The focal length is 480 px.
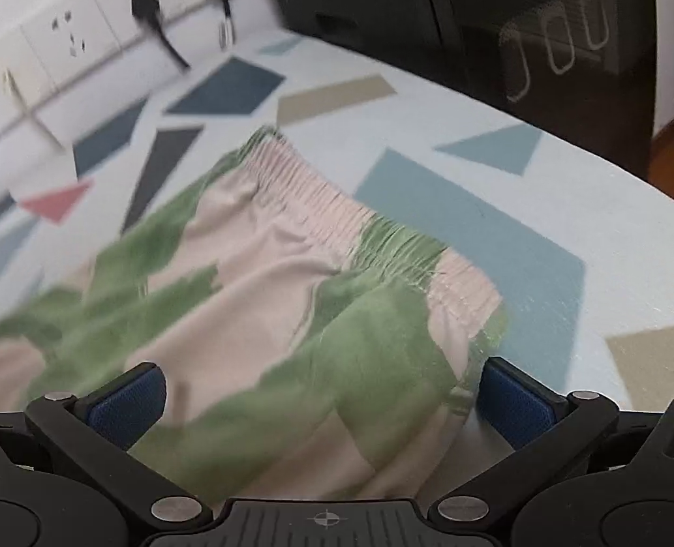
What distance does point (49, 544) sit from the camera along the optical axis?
1.75 inches

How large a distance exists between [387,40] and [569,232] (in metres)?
0.249

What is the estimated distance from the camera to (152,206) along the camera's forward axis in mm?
311

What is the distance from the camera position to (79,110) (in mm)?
471

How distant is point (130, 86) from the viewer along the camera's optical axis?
1.594ft

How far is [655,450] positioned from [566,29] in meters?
0.399

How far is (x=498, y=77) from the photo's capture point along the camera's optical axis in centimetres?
33.1

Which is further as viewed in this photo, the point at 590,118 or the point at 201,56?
the point at 201,56

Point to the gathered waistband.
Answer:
(344, 214)

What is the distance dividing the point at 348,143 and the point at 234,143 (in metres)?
0.095

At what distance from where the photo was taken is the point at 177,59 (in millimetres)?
492

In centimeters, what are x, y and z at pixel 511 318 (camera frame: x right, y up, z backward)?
(6.2, -1.6, -16.6)

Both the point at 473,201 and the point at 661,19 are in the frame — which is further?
the point at 661,19

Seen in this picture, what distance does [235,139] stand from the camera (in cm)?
33.4

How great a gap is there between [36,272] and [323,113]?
239mm

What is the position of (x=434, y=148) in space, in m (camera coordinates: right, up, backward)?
(0.052, 0.066, -0.250)

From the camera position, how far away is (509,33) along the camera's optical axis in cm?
31.2

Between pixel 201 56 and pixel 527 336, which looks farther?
pixel 201 56
